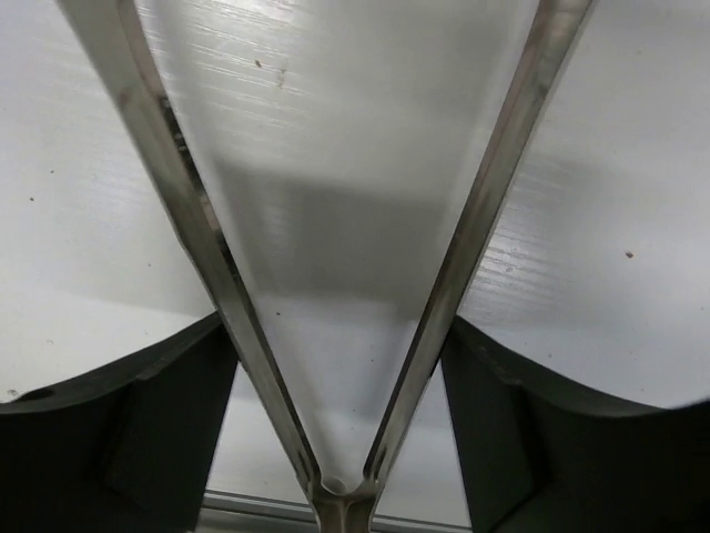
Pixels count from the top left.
Prompt: Find the depth of the point at 670,376.
Response: 6.5in

Prompt: Find the depth of the point at 347,443.
Response: 7.3in

Prompt: Find the depth of the point at 71,141.
Response: 4.8in

Prompt: Find the depth of the point at 521,100.
Response: 4.5in

Prompt: Find the depth of the point at 315,232.
Response: 5.3in

Prompt: Find the depth of the point at 263,207.
Response: 5.2in

Prompt: Is the point at 486,133 in excess of 10in from the lens? Yes or no?
Response: no

